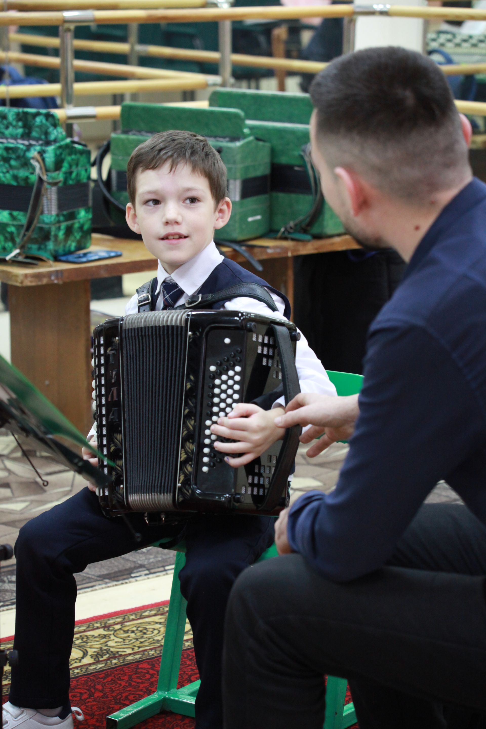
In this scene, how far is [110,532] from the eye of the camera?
300 centimetres

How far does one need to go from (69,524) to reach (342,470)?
1.03 meters

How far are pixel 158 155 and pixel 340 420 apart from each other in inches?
33.9

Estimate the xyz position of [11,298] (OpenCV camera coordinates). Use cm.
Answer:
(-80, -23, 578)

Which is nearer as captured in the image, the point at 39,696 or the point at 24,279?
the point at 39,696

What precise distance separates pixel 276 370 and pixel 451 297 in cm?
91

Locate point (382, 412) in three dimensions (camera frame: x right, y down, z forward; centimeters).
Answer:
(17, 6, 199)

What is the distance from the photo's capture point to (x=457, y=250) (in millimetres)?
2058

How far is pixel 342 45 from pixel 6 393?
640cm

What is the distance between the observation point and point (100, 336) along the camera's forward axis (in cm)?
296

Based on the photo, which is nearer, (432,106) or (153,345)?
(432,106)

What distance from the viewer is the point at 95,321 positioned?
25.0 feet

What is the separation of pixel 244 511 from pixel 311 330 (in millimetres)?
3462

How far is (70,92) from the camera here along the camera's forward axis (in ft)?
19.9

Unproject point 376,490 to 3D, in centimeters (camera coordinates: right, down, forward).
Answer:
(16, 15, 201)

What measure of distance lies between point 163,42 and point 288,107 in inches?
273

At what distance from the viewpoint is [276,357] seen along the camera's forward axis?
287cm

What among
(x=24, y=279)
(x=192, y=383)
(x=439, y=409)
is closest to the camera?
(x=439, y=409)

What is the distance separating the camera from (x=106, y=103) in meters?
15.3

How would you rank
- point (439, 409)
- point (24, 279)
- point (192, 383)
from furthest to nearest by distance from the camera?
point (24, 279), point (192, 383), point (439, 409)

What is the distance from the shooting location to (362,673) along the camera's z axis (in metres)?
2.20

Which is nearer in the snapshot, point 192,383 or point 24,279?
point 192,383

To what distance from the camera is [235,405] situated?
9.16 ft
